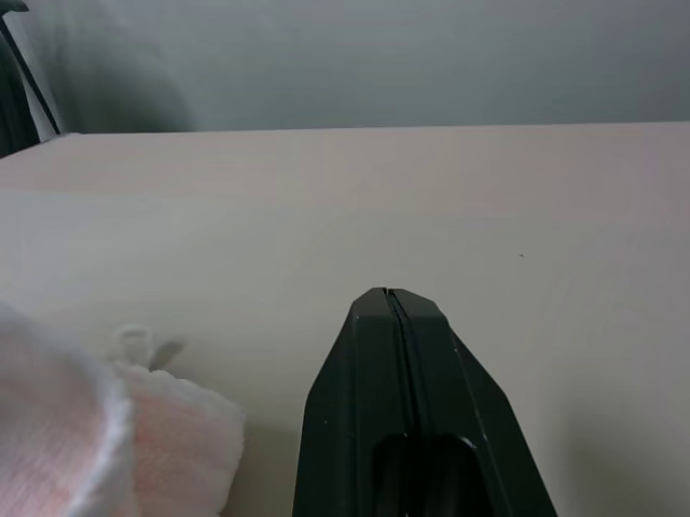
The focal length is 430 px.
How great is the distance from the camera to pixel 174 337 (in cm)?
22.2

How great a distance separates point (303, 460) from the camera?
0.06 metres

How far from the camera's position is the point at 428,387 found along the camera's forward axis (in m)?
0.06

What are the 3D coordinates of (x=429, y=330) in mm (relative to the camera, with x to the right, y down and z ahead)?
(15, 12, 72)

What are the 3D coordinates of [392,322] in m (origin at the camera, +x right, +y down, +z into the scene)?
(0.009, 0.011, 0.074)

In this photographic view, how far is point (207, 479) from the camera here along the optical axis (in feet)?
0.39

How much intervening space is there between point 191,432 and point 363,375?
86 mm

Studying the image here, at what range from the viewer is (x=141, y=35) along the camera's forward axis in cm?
84.5

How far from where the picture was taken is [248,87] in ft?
2.77

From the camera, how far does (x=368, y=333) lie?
0.234ft

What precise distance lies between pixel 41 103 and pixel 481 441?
3.278 ft

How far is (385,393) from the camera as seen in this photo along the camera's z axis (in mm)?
61

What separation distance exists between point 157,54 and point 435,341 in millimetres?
974

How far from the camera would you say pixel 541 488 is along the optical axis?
0.180 feet

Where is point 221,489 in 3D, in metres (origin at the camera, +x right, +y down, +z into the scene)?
(-0.034, 0.066, 0.121)
